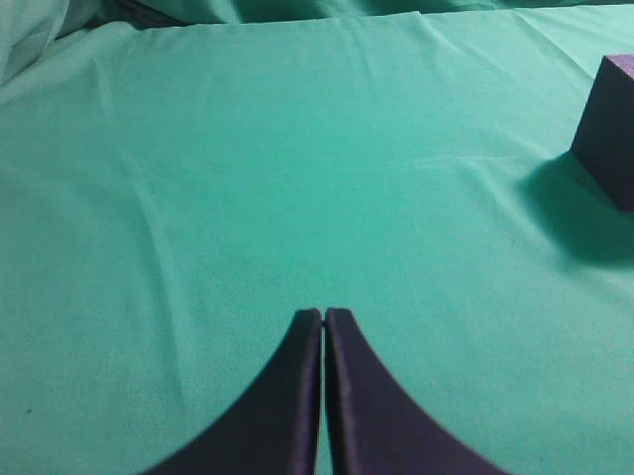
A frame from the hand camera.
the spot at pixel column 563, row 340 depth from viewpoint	26 cm
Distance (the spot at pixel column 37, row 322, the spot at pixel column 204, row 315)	10 cm
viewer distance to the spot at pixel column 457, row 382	24 cm
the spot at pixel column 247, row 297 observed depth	30 cm
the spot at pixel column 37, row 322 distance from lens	29 cm
